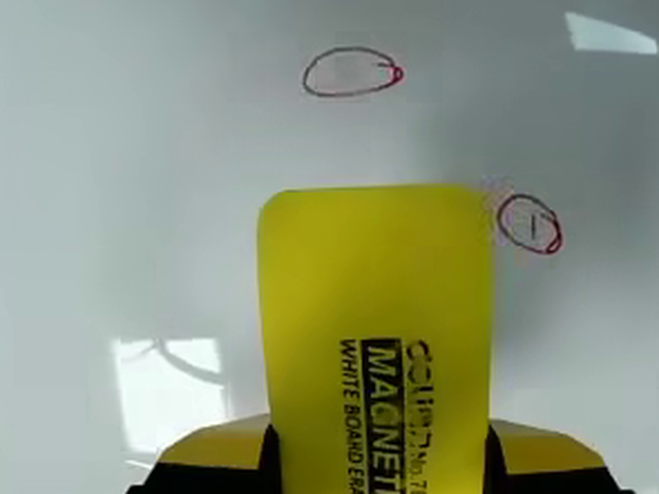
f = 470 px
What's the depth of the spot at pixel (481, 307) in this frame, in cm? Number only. 8.7
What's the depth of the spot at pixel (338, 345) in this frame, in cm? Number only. 8.9
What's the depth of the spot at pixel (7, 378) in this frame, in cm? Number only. 24.0
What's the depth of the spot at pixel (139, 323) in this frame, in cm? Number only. 23.3
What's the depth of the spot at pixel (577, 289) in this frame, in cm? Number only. 21.6
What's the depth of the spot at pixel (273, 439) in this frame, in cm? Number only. 9.2
